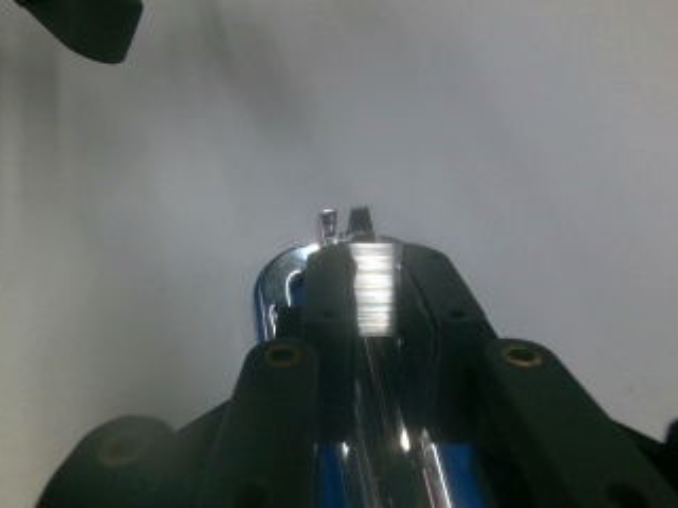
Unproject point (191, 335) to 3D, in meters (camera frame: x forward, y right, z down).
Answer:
(0.149, -0.048, 0.027)

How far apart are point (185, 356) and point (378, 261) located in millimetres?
82

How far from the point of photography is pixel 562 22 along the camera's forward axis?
238mm

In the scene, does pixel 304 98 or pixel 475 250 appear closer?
pixel 475 250

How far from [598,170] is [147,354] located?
0.187 meters

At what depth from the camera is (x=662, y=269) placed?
169mm

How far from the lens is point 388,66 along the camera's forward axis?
0.216 metres

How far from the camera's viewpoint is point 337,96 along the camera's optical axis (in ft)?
0.673

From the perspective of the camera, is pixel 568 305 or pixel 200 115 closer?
pixel 568 305

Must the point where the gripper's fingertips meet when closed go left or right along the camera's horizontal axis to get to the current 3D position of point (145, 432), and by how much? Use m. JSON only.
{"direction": "left", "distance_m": 0.031}

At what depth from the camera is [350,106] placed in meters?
0.202

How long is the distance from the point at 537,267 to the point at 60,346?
0.164 metres

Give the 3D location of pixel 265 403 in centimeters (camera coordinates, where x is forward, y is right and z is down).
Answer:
(5.9, -0.9, 1.9)

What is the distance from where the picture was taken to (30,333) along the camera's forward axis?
0.481ft

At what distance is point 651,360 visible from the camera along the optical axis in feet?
0.499

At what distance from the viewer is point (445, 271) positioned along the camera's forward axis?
0.089 metres

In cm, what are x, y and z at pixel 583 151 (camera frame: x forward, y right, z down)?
(19.6, 10.4, -4.4)

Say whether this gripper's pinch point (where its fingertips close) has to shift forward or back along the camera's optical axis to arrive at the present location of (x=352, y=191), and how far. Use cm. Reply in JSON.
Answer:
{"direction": "forward", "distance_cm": 6.8}

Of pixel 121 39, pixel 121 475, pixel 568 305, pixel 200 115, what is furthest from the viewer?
pixel 200 115

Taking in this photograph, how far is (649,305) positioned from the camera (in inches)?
6.38

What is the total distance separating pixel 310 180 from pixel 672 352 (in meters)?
0.140

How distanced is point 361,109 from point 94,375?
0.146 meters

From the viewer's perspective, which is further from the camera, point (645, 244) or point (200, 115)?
point (200, 115)

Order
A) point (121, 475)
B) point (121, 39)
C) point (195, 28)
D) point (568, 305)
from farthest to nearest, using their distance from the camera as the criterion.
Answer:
point (195, 28) > point (568, 305) > point (121, 39) > point (121, 475)

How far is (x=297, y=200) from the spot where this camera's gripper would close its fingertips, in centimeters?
7.4

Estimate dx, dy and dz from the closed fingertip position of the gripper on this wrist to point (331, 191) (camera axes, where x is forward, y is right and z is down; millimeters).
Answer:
(67, -10, -31)

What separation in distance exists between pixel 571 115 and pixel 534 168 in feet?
0.127
